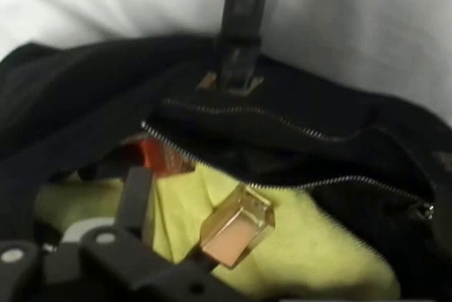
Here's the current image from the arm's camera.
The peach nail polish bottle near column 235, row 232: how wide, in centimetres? About 3 centimetres.
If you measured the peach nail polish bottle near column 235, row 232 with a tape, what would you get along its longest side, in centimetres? About 5 centimetres.
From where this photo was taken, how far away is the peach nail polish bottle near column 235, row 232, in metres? About 0.32 metres.
